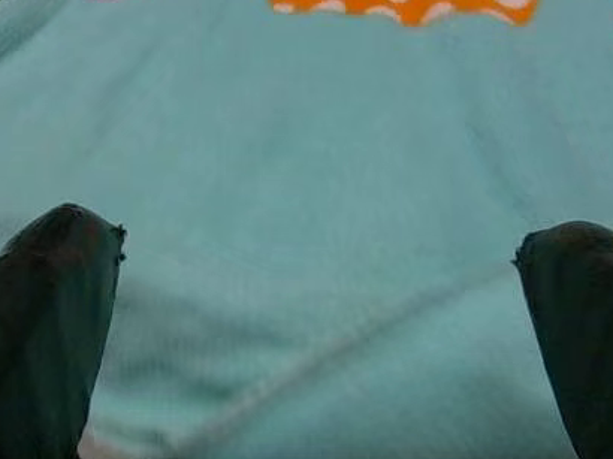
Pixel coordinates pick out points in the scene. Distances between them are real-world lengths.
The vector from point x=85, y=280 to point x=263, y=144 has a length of 6.1 inches.
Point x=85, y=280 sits 3.3 inches from the camera.
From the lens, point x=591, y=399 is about 3.3 inches away.
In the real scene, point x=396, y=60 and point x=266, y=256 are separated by 4.1 inches, point to point.
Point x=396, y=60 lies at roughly 9.7 inches from the camera.
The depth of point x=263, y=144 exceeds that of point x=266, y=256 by 1.4 inches.
